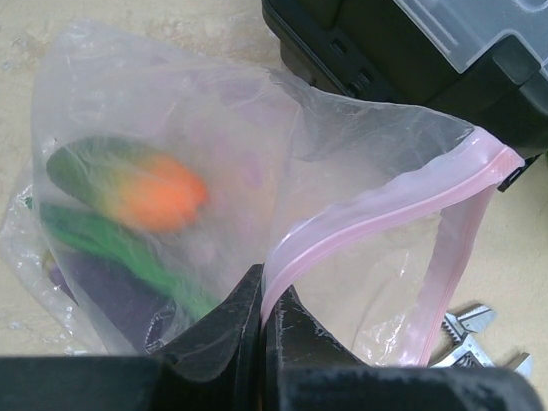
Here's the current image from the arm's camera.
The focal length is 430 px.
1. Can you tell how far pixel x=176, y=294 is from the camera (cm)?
approx. 32 cm
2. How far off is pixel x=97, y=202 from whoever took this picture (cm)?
approx. 34 cm
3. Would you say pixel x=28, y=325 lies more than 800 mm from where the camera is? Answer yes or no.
no
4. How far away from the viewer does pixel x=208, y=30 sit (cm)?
approx. 39 cm
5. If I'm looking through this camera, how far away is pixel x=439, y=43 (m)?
approx. 0.19 m
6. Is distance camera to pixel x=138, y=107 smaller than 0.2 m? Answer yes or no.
no
